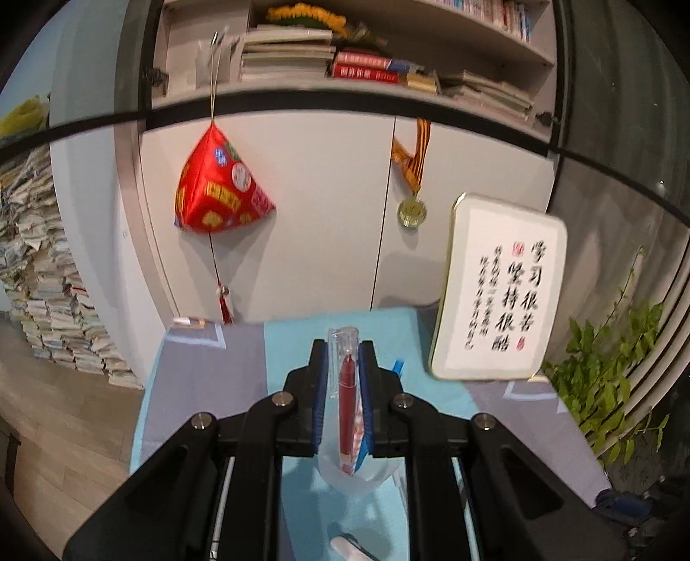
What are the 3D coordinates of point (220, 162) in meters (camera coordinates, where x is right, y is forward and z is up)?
(-0.201, 0.355, 0.188)

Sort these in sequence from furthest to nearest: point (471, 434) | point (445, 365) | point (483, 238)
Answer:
point (445, 365) > point (483, 238) > point (471, 434)

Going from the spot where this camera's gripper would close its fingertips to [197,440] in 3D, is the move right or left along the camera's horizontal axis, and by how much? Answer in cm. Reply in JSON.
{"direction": "left", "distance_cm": 4.3}

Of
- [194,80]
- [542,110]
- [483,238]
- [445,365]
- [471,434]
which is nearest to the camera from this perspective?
[471,434]

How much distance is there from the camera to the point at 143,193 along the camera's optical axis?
411mm

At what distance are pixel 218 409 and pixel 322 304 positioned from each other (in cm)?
42.4

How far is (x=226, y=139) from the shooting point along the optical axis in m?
0.382

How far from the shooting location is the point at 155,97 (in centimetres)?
34.0

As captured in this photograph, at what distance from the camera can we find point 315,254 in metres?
0.582

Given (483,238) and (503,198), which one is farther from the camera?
(503,198)

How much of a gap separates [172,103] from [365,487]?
0.664 m

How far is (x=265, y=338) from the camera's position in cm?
36.9

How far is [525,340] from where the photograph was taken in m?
0.308

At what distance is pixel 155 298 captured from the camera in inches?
19.97

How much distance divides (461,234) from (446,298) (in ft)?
0.260

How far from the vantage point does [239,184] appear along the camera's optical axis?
1.248ft

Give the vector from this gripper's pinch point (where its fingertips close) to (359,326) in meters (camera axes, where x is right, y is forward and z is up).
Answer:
(0.019, 0.277, -0.035)

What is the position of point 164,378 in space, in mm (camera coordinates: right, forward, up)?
(-250, 281, -132)

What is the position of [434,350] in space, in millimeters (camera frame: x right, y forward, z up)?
(112, 319, -88)

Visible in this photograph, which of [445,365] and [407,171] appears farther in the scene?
[407,171]

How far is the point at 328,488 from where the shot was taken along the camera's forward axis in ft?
0.672

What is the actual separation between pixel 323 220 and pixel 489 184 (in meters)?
0.415

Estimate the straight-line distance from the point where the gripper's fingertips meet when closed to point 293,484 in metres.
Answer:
0.191

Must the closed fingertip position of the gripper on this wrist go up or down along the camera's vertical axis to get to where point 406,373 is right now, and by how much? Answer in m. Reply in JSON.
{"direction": "down", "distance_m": 0.089}

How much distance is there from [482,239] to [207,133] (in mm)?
466

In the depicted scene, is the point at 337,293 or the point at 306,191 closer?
the point at 306,191

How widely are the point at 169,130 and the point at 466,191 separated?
25.90 inches
